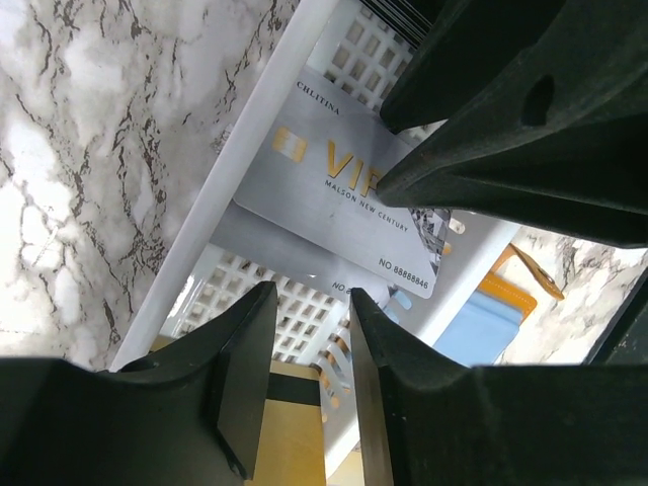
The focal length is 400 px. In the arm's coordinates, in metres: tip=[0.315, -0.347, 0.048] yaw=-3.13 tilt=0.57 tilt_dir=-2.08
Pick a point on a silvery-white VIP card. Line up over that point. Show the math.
Silvery-white VIP card: at (325, 154)
Going straight down, the gripper lands at: (301, 283)
Offset right in the picture: about 0.010 m
Offset up in the picture: about 0.052 m
Picture right, in the arm's axes = (cos(yaw), sin(yaw)) = (cos(-3.13), sin(-3.13)) = (-1.000, -0.012)
Picture up, in the arm's axes = (-sin(yaw), cos(yaw)) = (0.012, -1.000)
Move = offset right * picture right + offset up * picture up = 0.010 * (-1.000, -0.012) + 0.052 * (0.012, -1.000) = (-0.009, -0.052) m
Goal = tip + move = (0.315, -0.347) + (-0.009, -0.052) = (0.306, -0.399) m
Length of the move = sqrt((-0.009)^2 + (-0.052)^2) = 0.053 m
Lined up before the move (within 0.02 m)? 0.053 >= 0.02, so no
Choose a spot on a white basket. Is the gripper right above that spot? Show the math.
White basket: at (358, 55)
Going straight down, the gripper lands at: (301, 283)
Offset right in the picture: about 0.027 m
Offset up in the picture: about 0.085 m
Picture right, in the arm's axes = (cos(yaw), sin(yaw)) = (cos(-3.13), sin(-3.13)) = (-1.000, -0.012)
Picture up, in the arm's axes = (-sin(yaw), cos(yaw)) = (0.012, -1.000)
Move = offset right * picture right + offset up * picture up = 0.027 * (-1.000, -0.012) + 0.085 * (0.012, -1.000) = (-0.026, -0.085) m
Goal = tip + move = (0.315, -0.347) + (-0.026, -0.085) = (0.289, -0.432) m
Length of the move = sqrt((-0.026)^2 + (-0.085)^2) = 0.089 m
Lined up (within 0.02 m)? 0.089 >= 0.02, so no
